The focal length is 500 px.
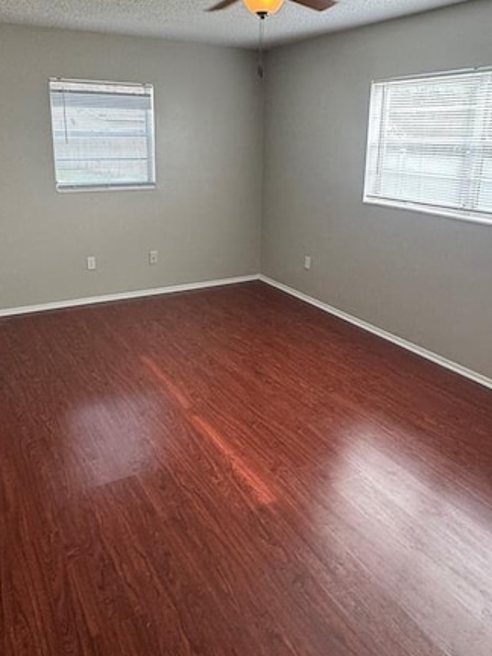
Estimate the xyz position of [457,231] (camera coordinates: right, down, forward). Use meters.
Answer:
(1.43, -0.67, 3.28)

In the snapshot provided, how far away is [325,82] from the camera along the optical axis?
161 inches

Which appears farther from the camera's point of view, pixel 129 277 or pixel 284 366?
pixel 129 277

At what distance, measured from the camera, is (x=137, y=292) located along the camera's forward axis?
492cm

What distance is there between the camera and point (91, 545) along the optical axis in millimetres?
2096

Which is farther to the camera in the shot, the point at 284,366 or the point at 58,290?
the point at 58,290

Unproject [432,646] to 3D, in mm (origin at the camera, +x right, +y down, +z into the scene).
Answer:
(590, 982, 1737)

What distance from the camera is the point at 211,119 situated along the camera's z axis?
4682 millimetres

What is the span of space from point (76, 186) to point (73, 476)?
9.20ft

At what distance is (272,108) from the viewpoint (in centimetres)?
477

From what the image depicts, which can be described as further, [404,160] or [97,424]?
[404,160]

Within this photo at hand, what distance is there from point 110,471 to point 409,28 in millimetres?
3441

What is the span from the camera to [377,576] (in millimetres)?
1976

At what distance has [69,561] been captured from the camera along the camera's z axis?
79.7 inches

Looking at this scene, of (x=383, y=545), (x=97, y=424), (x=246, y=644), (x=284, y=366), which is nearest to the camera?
(x=246, y=644)

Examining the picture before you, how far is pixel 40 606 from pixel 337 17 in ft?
12.3

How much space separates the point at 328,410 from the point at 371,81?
8.40 feet

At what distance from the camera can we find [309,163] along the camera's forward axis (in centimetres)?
448

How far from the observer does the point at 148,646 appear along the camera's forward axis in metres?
1.73

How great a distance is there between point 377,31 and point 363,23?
0.12m

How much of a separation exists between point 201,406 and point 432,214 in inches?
81.2

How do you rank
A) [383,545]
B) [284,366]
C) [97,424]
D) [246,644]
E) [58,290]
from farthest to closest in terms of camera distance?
[58,290]
[284,366]
[97,424]
[383,545]
[246,644]

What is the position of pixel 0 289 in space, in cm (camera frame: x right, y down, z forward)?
(-212, -37, 429)
